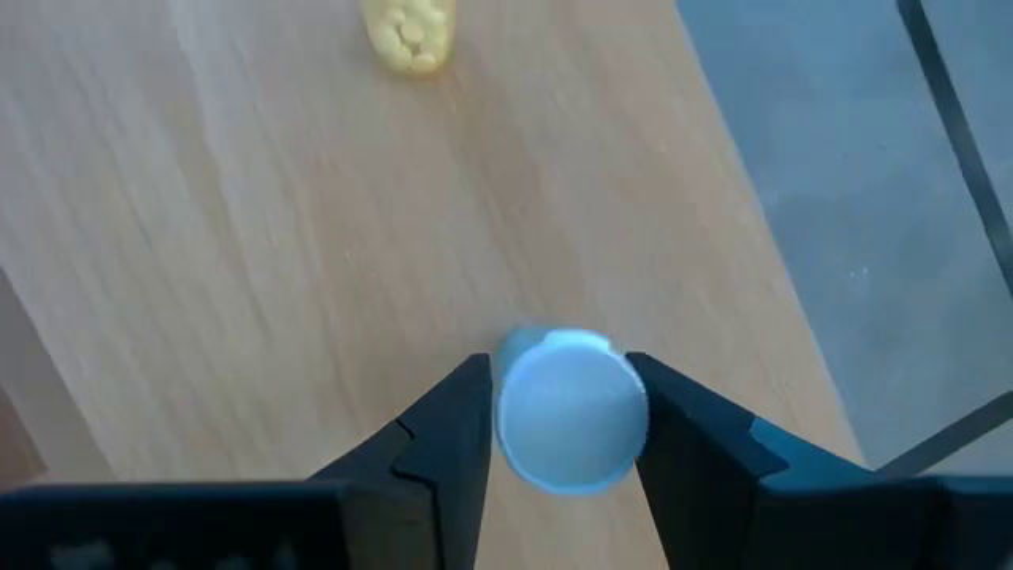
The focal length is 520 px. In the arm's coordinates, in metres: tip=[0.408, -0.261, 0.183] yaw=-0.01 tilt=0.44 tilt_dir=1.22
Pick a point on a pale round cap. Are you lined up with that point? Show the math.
Pale round cap: at (572, 407)
Where the gripper would land: (567, 373)
Gap right in the picture: about -0.005 m
Gap up in the picture: about -0.003 m
Picture right, in the arm's axes = (cos(yaw), sin(yaw)) = (cos(-0.01), sin(-0.01)) = (1.000, -0.010)
Picture up, in the arm's axes = (-sin(yaw), cos(yaw)) = (0.010, 1.000)
Move = gap right * picture right + gap up * picture up = -0.005 * (1.000, -0.010) + (-0.003) * (0.010, 1.000) = (-0.005, -0.003) m
Target = tip + move = (0.408, -0.261) + (-0.005, -0.003) = (0.403, -0.264) m
Distance to move = sqrt((-0.005)^2 + (-0.003)^2) = 0.006 m
Lined up (within 0.02 m)? 0.006 < 0.02, so yes
